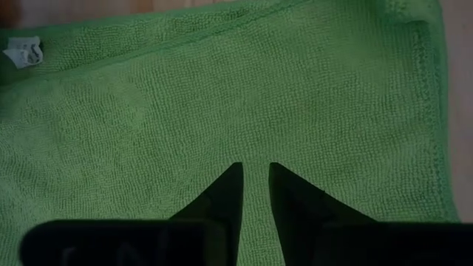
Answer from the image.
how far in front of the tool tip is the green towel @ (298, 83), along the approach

The approach-axis offset between the TCP and the green towel @ (298, 83) is 1.8 inches.

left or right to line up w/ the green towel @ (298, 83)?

Relative to the end effector, the green towel @ (298, 83) falls on the right.

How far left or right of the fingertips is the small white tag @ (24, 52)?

The TCP must translate sideways to align with the small white tag @ (24, 52), by 6.2 inches to the left.

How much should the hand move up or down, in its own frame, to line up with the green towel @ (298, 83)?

To bring the jaws onto the green towel @ (298, 83) vertically in the wrist view, the gripper should travel 1.4 inches up.

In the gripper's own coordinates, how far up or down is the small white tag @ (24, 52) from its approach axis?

For the arm to point straight at the small white tag @ (24, 52), its up/down shift in gripper coordinates is 2.1 inches up.

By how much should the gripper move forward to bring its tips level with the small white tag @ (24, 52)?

Ignoring sideways offset, the small white tag @ (24, 52) is ahead of the fingertips along the approach axis by 3.0 inches.

